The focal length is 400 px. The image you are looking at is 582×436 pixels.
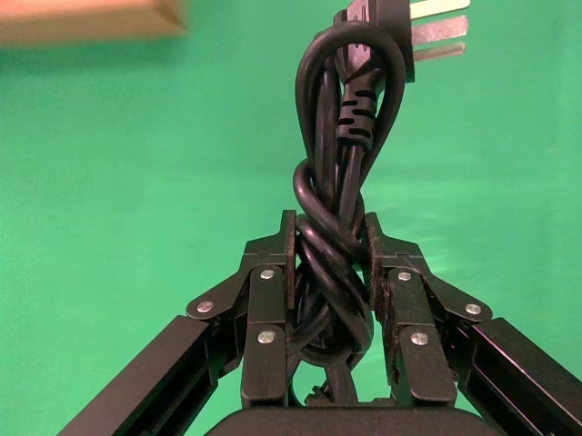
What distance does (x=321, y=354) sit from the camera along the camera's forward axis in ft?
0.482

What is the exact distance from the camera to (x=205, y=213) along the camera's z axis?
32.8cm

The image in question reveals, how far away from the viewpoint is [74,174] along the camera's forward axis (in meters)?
0.340

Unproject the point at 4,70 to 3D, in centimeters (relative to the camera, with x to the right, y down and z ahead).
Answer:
(-24.1, -12.4, 34.1)

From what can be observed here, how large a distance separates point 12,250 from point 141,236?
11.9 centimetres

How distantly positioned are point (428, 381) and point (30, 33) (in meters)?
0.370

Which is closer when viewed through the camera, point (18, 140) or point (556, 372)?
point (556, 372)

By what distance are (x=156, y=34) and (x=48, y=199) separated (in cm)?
16.6

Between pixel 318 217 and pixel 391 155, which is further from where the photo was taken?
pixel 391 155

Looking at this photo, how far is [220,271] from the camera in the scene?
33.0cm

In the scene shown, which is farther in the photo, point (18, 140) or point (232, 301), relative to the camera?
point (18, 140)

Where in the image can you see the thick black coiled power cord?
(337, 172)

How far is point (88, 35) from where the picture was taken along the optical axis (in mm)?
322

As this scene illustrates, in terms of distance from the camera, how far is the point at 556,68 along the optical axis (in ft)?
0.945

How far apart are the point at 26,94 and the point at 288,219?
0.311 m

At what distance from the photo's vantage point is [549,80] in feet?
0.949

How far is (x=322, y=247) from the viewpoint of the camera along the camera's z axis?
0.139m

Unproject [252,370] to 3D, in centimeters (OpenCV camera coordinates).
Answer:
(-0.8, 3.3, 8.5)
